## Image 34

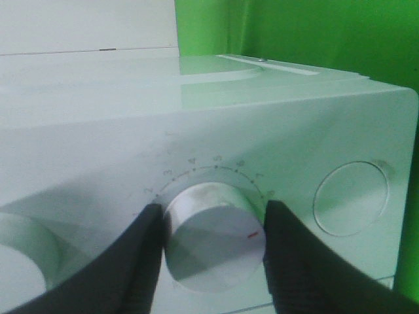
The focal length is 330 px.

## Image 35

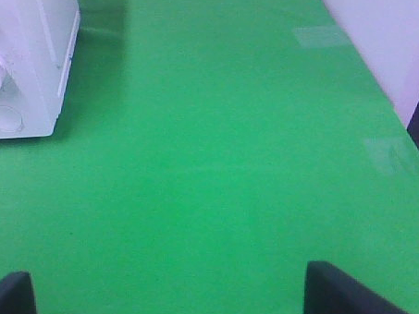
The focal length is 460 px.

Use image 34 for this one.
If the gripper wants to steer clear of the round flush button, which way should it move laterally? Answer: Left.
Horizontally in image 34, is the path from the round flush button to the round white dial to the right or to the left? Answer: Left.
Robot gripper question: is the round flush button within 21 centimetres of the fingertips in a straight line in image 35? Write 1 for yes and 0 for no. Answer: 0
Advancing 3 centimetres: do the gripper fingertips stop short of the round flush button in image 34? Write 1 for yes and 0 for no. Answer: 0
